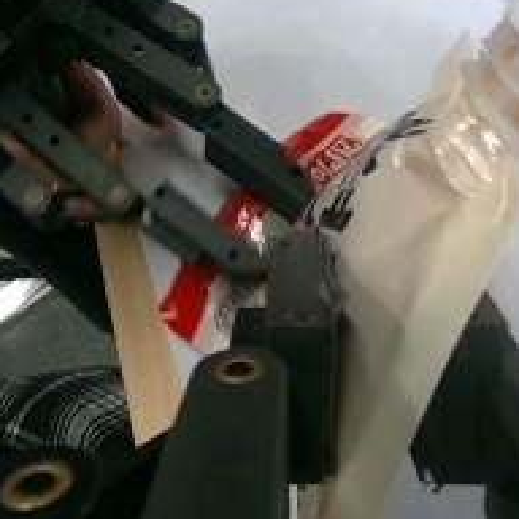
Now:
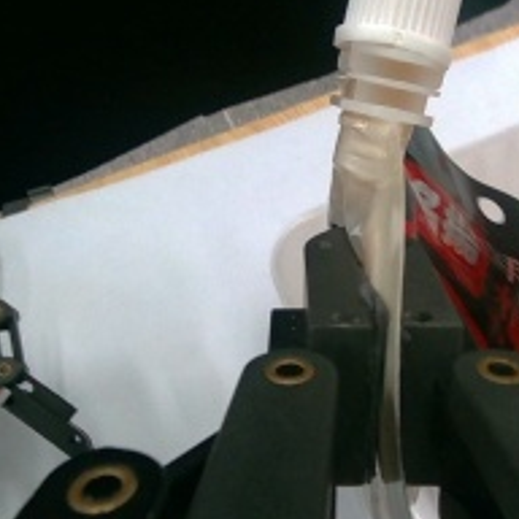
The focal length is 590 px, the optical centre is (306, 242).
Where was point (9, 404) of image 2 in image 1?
moved
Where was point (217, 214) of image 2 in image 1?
out of view
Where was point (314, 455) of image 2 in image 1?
on the gripper
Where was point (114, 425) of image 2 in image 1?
[263, 50]
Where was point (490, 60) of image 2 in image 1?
out of view
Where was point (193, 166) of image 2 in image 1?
out of view
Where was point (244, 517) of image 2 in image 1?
on the gripper
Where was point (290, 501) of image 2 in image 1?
on the gripper
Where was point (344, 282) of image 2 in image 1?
on the gripper
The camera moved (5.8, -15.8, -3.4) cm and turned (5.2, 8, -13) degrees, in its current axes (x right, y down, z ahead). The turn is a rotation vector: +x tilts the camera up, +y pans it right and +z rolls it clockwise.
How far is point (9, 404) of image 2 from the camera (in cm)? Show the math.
Match in image 1: it moved, so can't triangulate
Depth by eye ~ 21.1 cm
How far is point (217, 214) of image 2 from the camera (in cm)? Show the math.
Match in image 1: out of view, so can't triangulate
Depth by eye ~ 37.2 cm
